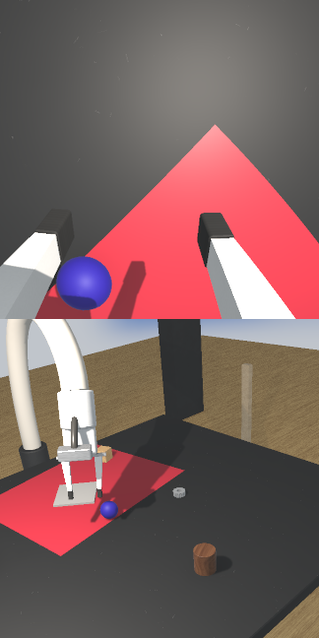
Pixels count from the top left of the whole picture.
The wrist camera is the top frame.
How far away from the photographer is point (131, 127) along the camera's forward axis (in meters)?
0.202

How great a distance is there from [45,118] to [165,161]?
108 millimetres

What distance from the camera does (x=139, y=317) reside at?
191 millimetres

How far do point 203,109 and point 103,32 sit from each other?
0.377 ft

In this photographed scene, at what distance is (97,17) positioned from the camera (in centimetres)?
20.6

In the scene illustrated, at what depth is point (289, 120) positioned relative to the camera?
0.216 m

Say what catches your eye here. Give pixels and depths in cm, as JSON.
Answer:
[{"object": "ball", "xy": [83, 283], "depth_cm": 15.1}]

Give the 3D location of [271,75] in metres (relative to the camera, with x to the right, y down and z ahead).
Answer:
(0.109, -0.080, 0.217)

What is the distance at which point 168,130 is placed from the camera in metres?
0.205

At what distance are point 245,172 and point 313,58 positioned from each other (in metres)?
0.155

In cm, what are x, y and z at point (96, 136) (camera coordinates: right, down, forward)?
(-5.1, -1.8, 19.9)

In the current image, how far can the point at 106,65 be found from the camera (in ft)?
0.668

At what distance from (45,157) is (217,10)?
21.4 centimetres

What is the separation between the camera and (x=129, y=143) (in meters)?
0.201

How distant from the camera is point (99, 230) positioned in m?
0.194
